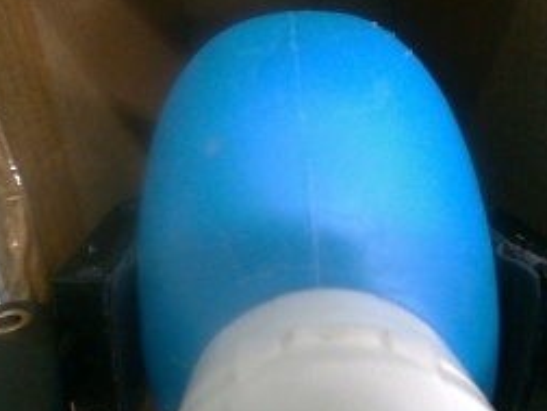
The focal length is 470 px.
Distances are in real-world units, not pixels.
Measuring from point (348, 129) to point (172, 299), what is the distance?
0.126ft

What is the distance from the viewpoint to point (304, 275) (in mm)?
69

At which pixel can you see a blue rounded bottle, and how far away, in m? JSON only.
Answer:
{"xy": [313, 168], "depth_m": 0.071}

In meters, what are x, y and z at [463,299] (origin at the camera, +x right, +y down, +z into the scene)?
(0.029, 0.014, 0.073)

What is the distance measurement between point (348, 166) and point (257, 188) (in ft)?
0.05

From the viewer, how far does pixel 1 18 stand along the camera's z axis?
0.201 ft

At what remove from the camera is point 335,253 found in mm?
69

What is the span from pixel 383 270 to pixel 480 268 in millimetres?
17

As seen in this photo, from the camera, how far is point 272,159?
7.2 centimetres

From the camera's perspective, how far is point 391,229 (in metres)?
0.07

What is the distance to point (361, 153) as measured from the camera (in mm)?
72

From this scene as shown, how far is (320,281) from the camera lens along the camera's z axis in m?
0.07

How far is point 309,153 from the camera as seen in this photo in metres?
0.07

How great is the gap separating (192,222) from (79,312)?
22mm

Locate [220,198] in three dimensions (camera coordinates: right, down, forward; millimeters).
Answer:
(-8, -1, 74)

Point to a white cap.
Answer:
[341,385]
